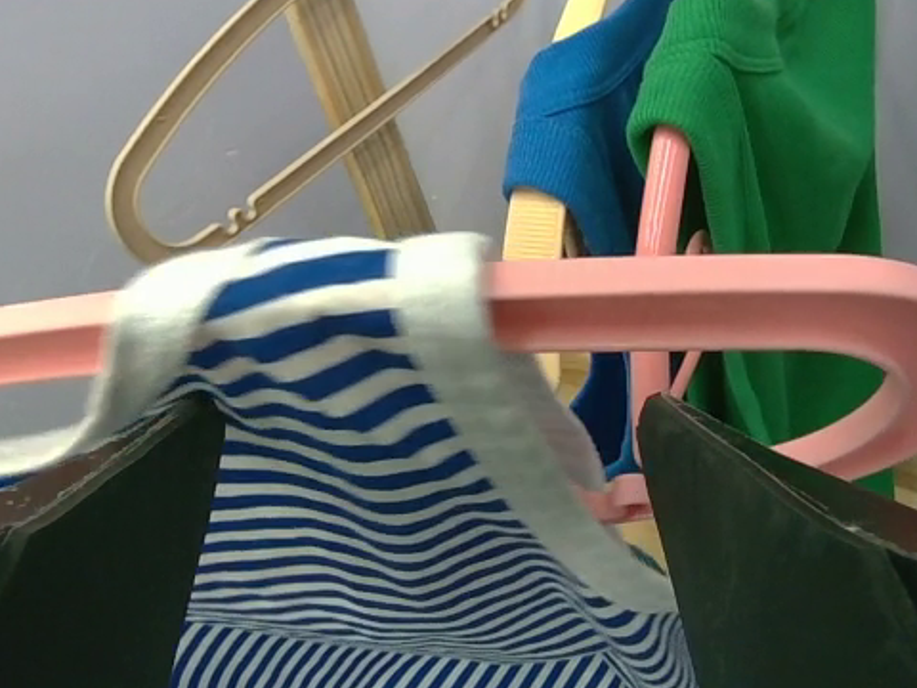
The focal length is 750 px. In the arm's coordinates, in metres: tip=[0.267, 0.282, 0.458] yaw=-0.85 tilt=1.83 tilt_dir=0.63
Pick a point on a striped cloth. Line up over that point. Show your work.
Striped cloth: pixel (413, 599)
Going straight down, the gripper lands at: (491, 565)
Offset right in the picture ≈ -0.023 m
Offset up in the picture ≈ 0.003 m
Picture right, in the arm's axes = (cos(yaw), sin(yaw)) = (cos(-0.85), sin(-0.85)) = (0.660, -0.751)
Picture up, in the arm's axes = (-sin(yaw), cos(yaw)) = (0.751, 0.660)
Move = offset right · picture right + offset up · picture up = -0.023 · (0.660, -0.751) + 0.003 · (0.751, 0.660) = (-0.013, 0.019) m
Target = tip + move = (0.267, 0.282) + (-0.013, 0.019) = (0.254, 0.301) m
Length of the move = √((-0.013)² + 0.019²) = 0.023 m
Already lined up (within 0.02 m)? 0.023 ≥ 0.02, so no
